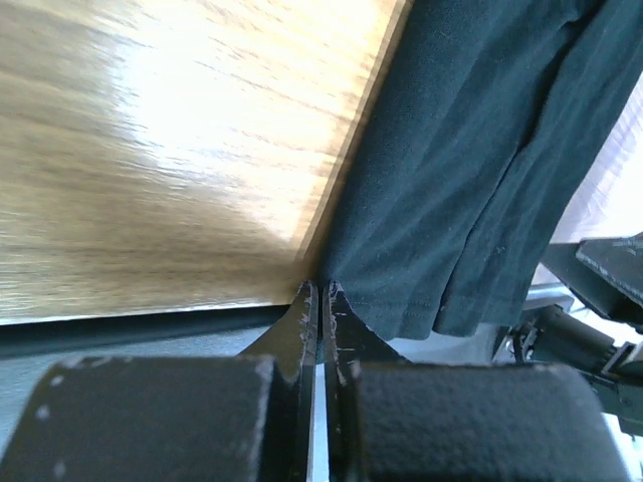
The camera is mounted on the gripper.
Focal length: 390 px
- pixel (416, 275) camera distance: 0.19 m
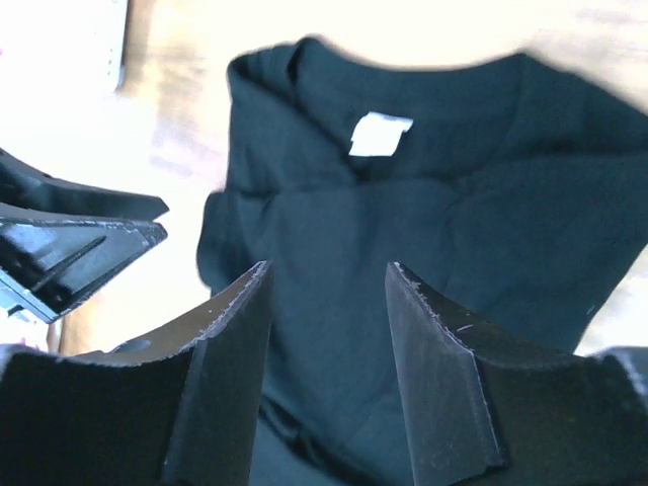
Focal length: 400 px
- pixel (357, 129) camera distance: 0.26 m
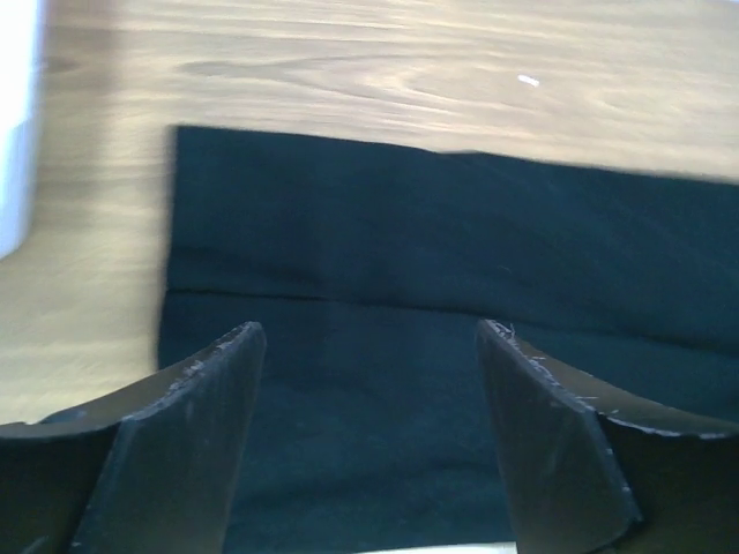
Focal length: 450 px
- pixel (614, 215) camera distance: 0.30 m
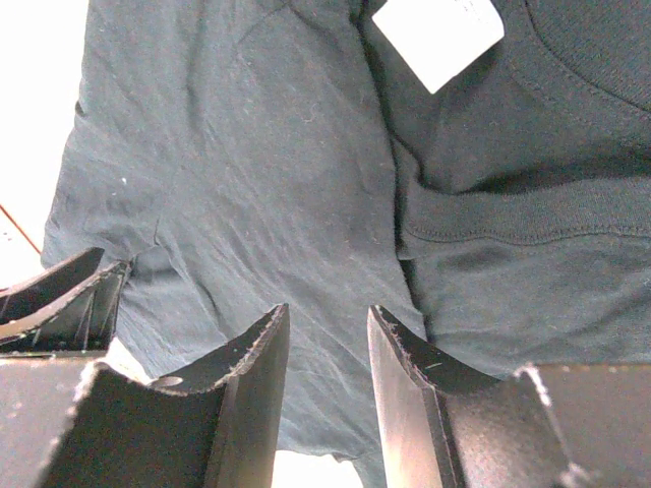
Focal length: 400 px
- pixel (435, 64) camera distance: 0.13 m
